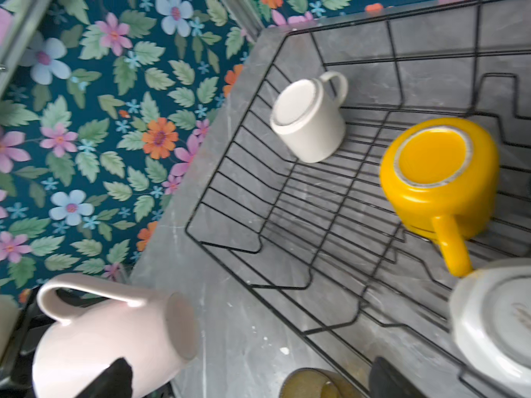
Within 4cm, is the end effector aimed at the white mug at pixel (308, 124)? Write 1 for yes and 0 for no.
0
